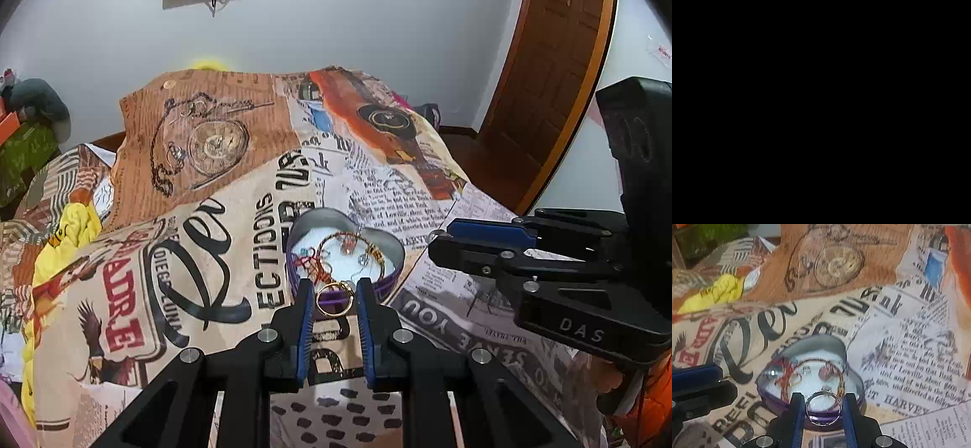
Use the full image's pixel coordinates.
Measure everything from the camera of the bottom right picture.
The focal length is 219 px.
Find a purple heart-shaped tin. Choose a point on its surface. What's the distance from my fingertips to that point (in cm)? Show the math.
Where the fingertips would meet: at (821, 406), depth ~ 12.9 cm
Purple heart-shaped tin: at (855, 378), depth ~ 20.0 cm
Ahead = object depth - fingertip depth = 20.0 - 12.9 = 7.1 cm
Right of the fingertips ~ 3.2 cm
Down from the fingertips ~ -0.7 cm
Total distance = sqrt(ahead**2 + right**2 + down**2) = sqrt(7.1**2 + 3.2**2 + (-0.7)**2) = 7.8 cm
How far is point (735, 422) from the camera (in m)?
0.20
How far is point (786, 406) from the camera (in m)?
0.19
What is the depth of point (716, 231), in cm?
129.8
